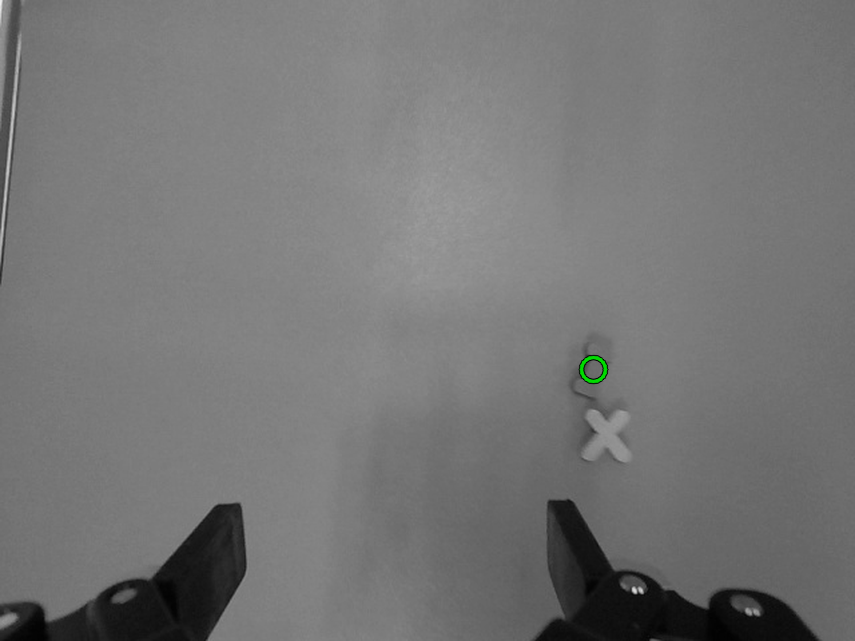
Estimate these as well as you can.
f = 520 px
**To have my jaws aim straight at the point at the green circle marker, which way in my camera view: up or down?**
Up, in its own frame.

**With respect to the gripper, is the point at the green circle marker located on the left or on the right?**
right

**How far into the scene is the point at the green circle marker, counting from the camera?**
I'd say 12.4 inches.

